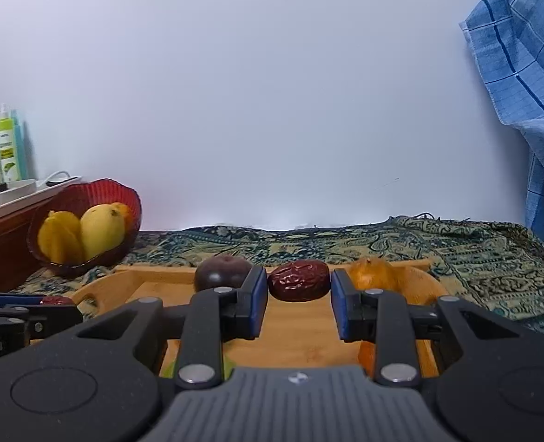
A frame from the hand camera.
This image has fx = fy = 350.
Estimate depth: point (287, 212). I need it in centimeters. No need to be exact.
69 cm, roughly.
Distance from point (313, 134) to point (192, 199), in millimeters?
Roughly 284 mm.
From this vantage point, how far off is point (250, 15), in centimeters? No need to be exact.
58 cm.
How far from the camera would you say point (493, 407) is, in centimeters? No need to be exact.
Estimated at 4 cm.
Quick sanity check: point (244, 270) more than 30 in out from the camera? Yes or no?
No.
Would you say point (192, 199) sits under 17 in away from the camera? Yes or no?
No.
